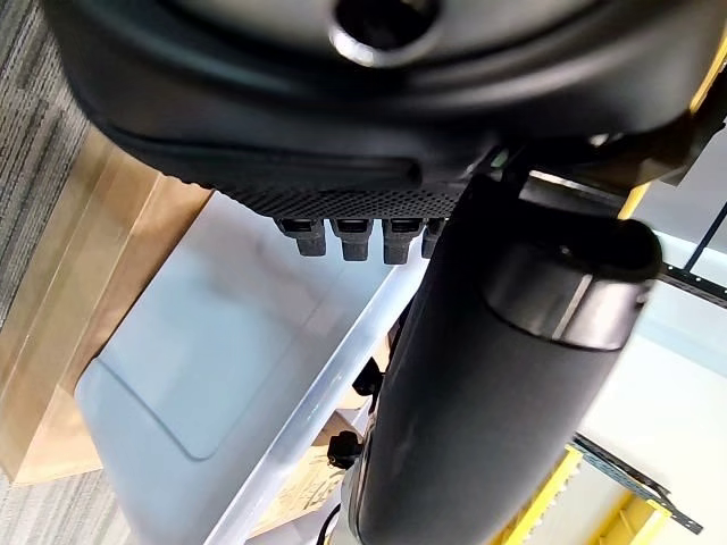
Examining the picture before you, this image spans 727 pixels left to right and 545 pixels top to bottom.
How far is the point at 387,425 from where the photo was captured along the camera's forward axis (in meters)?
0.071

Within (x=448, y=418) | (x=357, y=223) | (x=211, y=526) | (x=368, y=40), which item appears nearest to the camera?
(x=368, y=40)

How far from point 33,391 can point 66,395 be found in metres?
0.073

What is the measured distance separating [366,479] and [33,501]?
0.913 m

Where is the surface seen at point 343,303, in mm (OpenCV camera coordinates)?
(-33, 15, 307)

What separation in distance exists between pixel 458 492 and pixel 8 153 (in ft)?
2.028

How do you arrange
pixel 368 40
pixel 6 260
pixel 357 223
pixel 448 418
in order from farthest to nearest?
pixel 6 260, pixel 357 223, pixel 448 418, pixel 368 40

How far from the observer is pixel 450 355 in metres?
0.056

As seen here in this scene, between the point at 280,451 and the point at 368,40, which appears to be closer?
the point at 368,40

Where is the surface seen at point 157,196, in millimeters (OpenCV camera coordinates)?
(-314, -127, 484)

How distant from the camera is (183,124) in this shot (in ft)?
0.165

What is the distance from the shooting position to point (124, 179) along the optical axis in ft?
1.639

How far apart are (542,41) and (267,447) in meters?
0.323

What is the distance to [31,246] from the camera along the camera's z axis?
0.462 m

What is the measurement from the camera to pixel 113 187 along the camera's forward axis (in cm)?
50.4

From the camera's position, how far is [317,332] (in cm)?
30.9

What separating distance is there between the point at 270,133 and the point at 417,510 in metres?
0.078

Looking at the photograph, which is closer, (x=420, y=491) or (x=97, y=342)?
(x=420, y=491)

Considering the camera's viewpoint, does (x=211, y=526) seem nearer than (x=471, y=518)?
No

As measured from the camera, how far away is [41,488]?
62.7 centimetres

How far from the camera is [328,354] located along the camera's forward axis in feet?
0.975

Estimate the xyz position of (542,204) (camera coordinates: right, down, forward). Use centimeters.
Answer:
(2.4, -1.2, 5.2)
